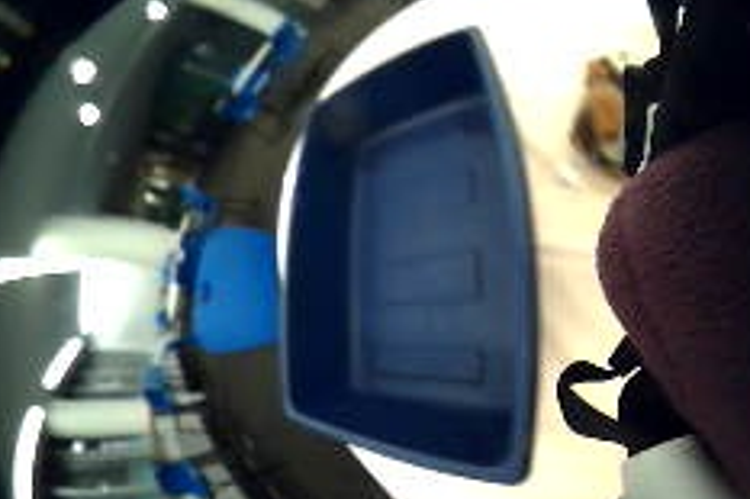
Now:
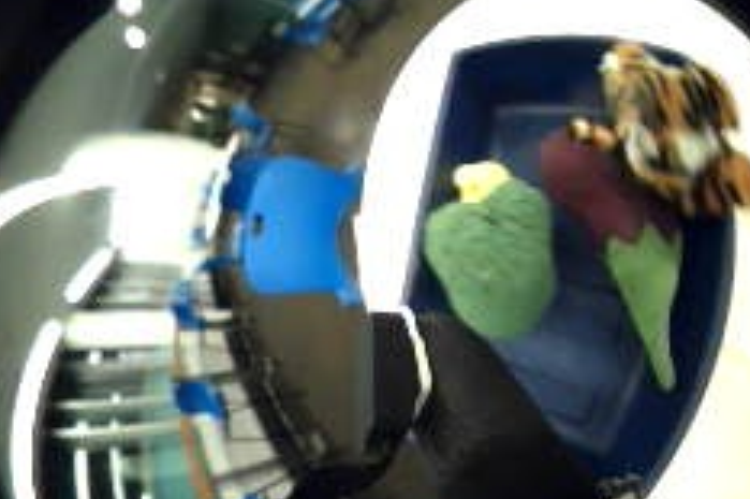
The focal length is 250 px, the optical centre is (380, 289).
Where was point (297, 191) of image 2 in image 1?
[237, 255]
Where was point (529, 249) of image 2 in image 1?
moved
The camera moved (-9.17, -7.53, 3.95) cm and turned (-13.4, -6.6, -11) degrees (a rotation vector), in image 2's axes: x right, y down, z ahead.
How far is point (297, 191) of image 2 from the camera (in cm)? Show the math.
Same point in image 1: (237, 255)
Lens distortion: too large to triangulate
Depth by eye ≈ 73.5 cm
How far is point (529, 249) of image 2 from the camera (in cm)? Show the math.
Same point in image 1: it moved, so can't triangulate
Depth by eye ≈ 14.1 cm
